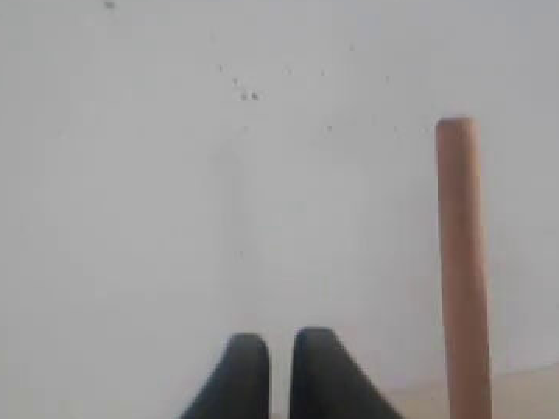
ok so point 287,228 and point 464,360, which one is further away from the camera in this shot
point 287,228

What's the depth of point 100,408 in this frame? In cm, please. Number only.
72.4

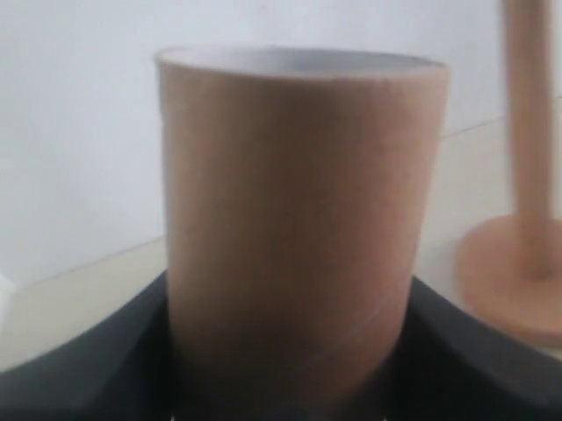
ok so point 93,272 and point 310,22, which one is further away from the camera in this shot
point 93,272

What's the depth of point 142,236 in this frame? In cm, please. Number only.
59.7

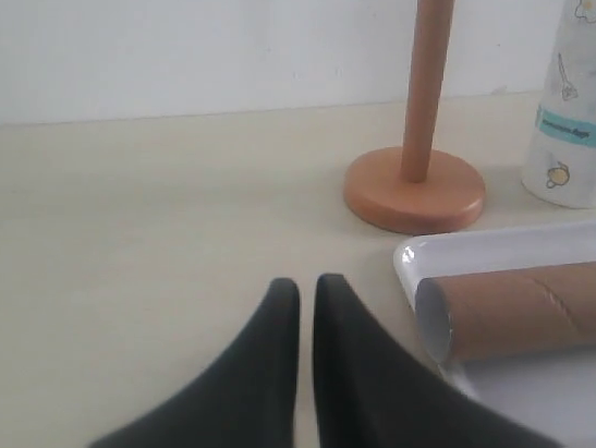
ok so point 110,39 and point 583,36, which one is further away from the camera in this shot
point 110,39

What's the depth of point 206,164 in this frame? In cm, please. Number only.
56.6

